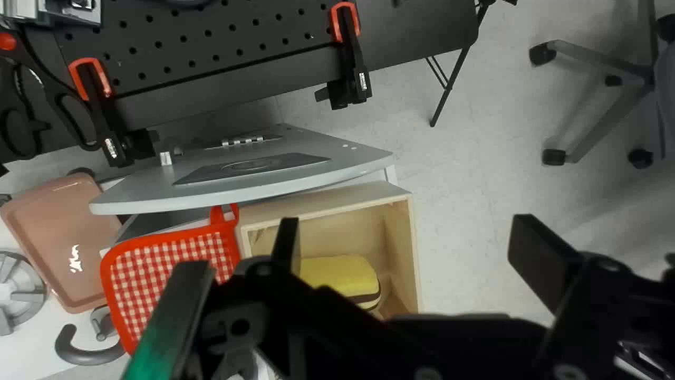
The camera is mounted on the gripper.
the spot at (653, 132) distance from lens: 150 cm
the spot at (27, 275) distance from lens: 64 cm
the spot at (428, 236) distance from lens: 135 cm
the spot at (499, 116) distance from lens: 132 cm
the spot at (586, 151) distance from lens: 131 cm
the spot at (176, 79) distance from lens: 41 cm
